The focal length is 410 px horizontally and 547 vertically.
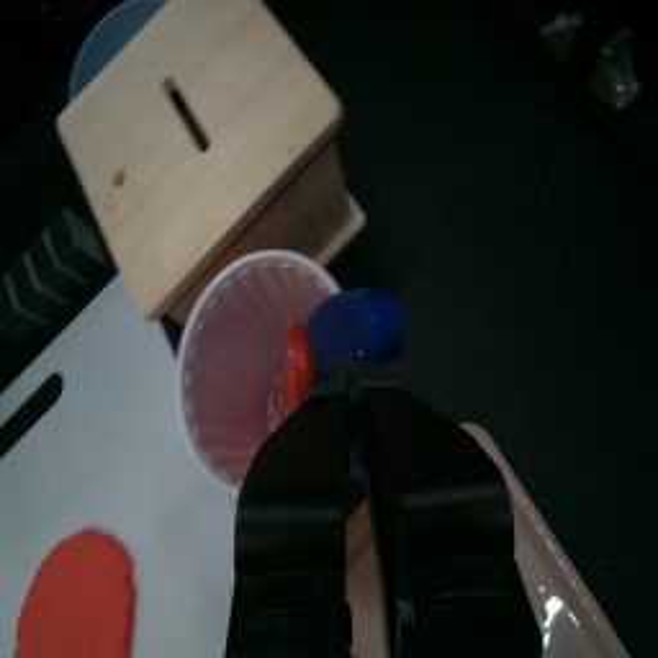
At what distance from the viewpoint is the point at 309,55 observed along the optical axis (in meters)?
0.387

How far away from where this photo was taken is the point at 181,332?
0.343m

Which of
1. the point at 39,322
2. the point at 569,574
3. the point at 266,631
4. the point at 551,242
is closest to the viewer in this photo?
the point at 266,631

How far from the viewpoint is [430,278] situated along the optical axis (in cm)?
31.0

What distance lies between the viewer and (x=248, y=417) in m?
0.269

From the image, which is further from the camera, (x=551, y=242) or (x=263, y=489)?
(x=551, y=242)

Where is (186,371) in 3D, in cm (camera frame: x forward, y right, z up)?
(21.8, -7.9, -1.8)

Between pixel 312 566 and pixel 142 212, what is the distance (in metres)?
0.224

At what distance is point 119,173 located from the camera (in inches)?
10.11

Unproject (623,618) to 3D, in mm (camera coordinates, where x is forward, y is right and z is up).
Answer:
(236, 172, -128)

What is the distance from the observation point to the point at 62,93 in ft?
1.450

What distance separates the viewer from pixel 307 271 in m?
0.219

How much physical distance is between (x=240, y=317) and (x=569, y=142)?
26.7 centimetres

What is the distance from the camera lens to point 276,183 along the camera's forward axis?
0.233 m

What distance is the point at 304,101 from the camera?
0.781ft

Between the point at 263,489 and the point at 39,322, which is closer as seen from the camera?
the point at 263,489

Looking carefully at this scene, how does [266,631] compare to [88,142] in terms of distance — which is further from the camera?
[88,142]

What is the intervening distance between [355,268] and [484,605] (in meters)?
0.268

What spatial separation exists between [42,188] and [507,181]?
45.5 centimetres

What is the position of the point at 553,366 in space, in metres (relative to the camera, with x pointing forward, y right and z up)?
(0.275, 0.152, -0.020)

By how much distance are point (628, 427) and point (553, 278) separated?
0.087 metres

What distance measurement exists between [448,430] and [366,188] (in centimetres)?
27.1

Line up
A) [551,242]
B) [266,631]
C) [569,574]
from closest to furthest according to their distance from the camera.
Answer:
[266,631], [569,574], [551,242]
